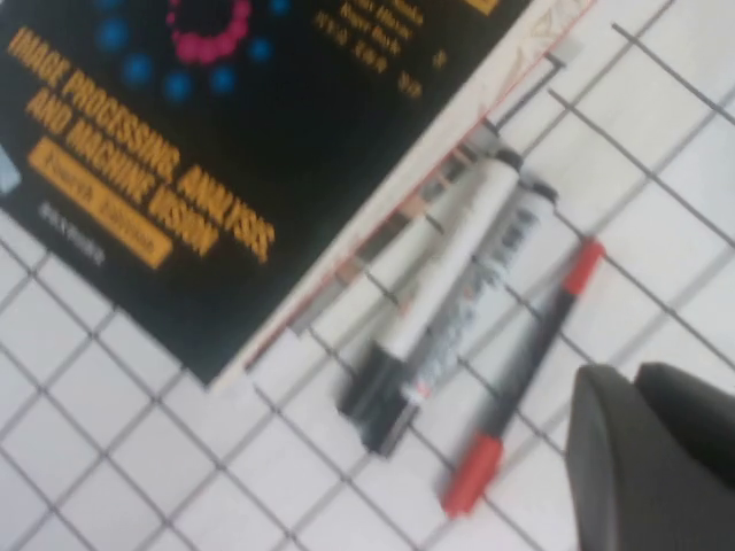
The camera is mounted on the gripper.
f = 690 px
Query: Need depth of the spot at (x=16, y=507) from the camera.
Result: Somewhere near 37.2 cm.
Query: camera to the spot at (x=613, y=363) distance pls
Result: Looks like 31.7 cm.
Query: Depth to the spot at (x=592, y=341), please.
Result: That's 31.9 cm.
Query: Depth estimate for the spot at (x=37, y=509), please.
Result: The camera is 37.0 cm from the spot at (x=37, y=509).
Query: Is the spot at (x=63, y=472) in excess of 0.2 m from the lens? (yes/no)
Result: yes
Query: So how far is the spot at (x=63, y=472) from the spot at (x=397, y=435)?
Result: Estimated: 18.1 cm.
